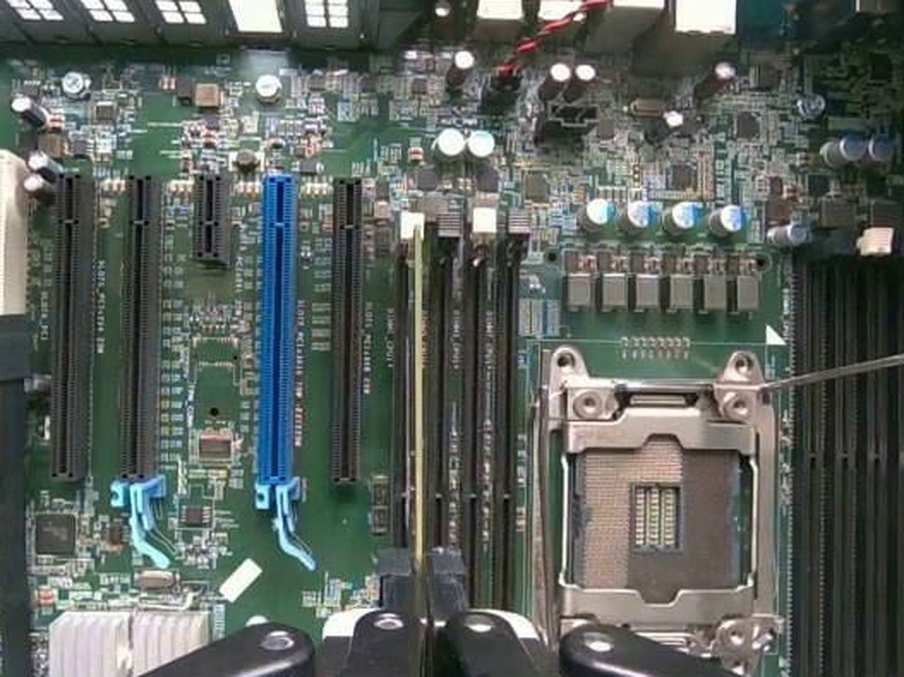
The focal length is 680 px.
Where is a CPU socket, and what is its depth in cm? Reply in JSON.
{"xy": [668, 463], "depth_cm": 20.6}
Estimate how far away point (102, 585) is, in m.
0.203
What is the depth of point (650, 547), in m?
0.205
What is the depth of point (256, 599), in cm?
20.4
